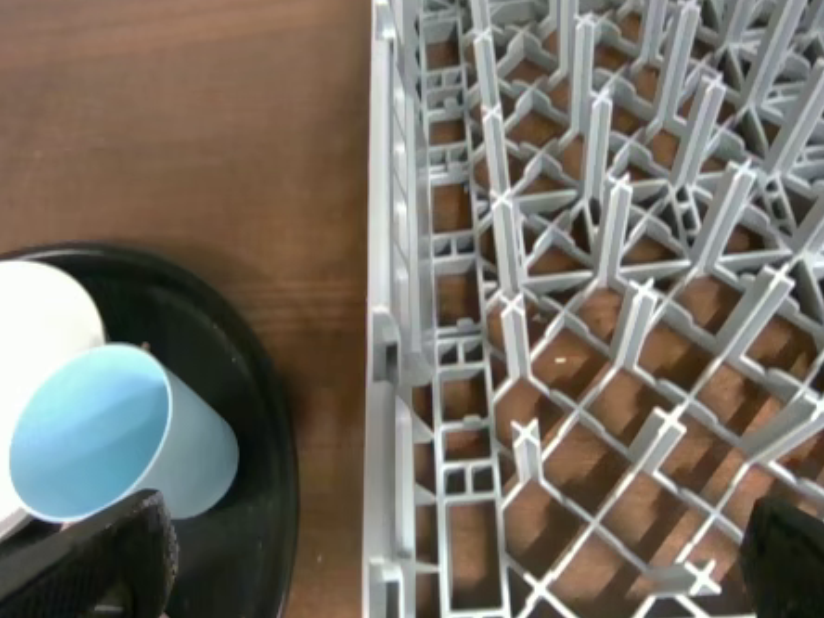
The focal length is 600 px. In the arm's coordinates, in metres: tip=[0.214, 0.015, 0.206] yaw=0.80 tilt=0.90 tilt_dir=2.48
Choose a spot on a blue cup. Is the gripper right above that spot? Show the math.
Blue cup: pixel (119, 435)
Spot straight below the gripper: (517, 578)
Gap right in the picture ~ -0.198 m
Gap up in the picture ~ 0.065 m
Picture right, in the arm's axes = (cos(yaw), sin(yaw)) = (cos(0.80), sin(0.80)) = (0.697, 0.717)
Picture up, in the arm's axes = (-sin(yaw), cos(yaw)) = (-0.717, 0.697)
Move = gap right * picture right + gap up * picture up = -0.198 * (0.697, 0.717) + 0.065 * (-0.717, 0.697) = (-0.185, -0.097) m
New position = tip + move = (0.214, 0.015) + (-0.185, -0.097) = (0.029, -0.082) m
Distance to move = sqrt((-0.185)**2 + (-0.097)**2) = 0.209 m
Lined up (within 0.02 m)? 0.209 >= 0.02, so no
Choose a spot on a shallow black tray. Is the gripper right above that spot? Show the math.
Shallow black tray: pixel (166, 312)
Spot straight below the gripper: (517, 578)
Gap right in the picture ~ -0.216 m
Gap up in the picture ~ 0.153 m
Picture right, in the arm's axes = (cos(yaw), sin(yaw)) = (cos(0.80), sin(0.80)) = (0.697, 0.717)
Picture up, in the arm's axes = (-sin(yaw), cos(yaw)) = (-0.717, 0.697)
Move = gap right * picture right + gap up * picture up = -0.216 * (0.697, 0.717) + 0.153 * (-0.717, 0.697) = (-0.260, -0.048) m
New position = tip + move = (0.214, 0.015) + (-0.260, -0.048) = (-0.046, -0.033) m
Distance to move = sqrt((-0.260)**2 + (-0.048)**2) = 0.264 m
Lined up (within 0.02 m)? 0.264 >= 0.02, so no
